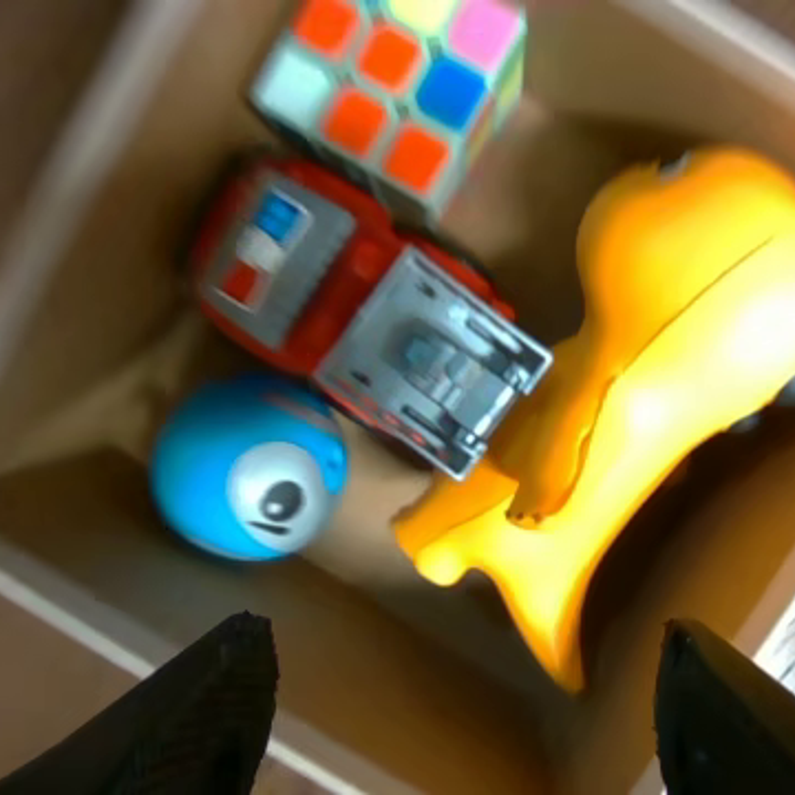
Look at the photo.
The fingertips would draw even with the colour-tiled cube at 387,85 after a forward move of 5 inches.
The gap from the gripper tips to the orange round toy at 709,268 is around 4 inches.
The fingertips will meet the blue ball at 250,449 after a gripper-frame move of 2 inches to the left, 1 inch down and 4 inches forward.
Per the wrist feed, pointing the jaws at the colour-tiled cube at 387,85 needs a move up.
